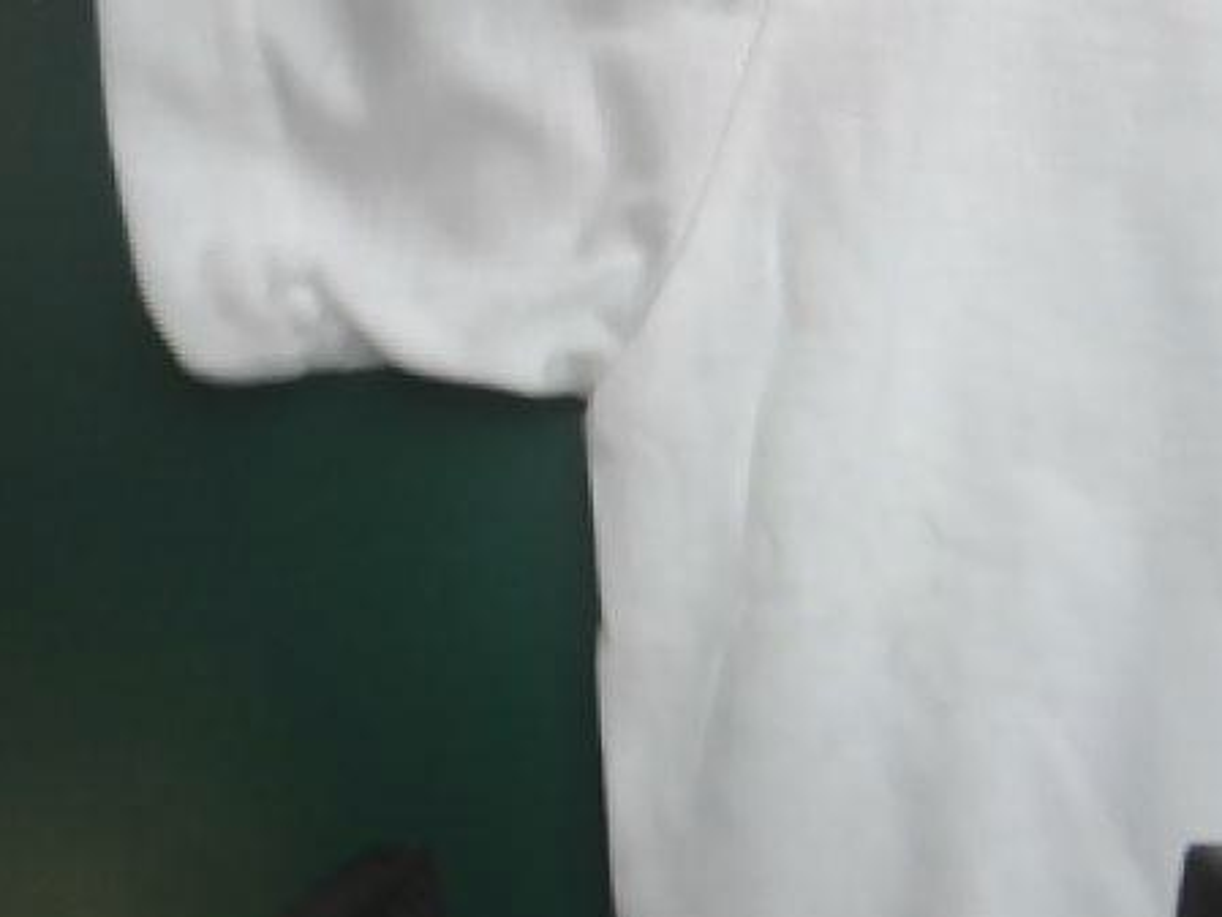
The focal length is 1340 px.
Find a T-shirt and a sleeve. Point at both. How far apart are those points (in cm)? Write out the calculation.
T-shirt: pixel (1138, 409), depth ≈ 20.8 cm
Sleeve: pixel (444, 189), depth ≈ 19.8 cm
Gap across the image ≈ 10.9 cm
Depth gap = 20.8 - 19.8 = 1.0 cm
Straight-line distance = sqrt(gap across the image^2 + depth gap^2) = sqrt(10.9^2 + 1.0^2) = 10.9 cm
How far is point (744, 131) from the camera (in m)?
0.201
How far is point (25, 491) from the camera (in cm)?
19.3
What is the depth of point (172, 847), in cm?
19.0
